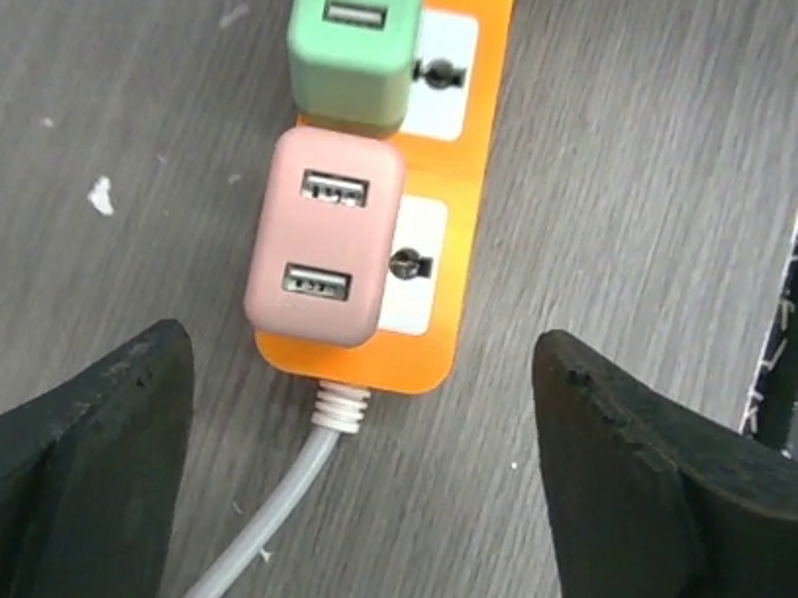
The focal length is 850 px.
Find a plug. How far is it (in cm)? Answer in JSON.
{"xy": [336, 171], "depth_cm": 16.2}
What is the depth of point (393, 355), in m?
0.20
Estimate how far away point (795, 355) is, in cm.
23.9
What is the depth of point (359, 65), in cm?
16.9
